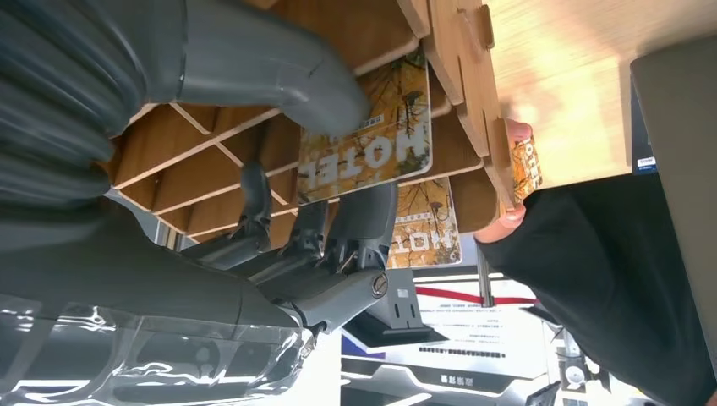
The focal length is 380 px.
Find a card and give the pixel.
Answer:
[368, 139]

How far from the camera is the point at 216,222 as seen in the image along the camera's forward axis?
0.292 meters

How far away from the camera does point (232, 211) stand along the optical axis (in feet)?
0.931

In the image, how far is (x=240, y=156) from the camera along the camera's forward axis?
0.696 ft
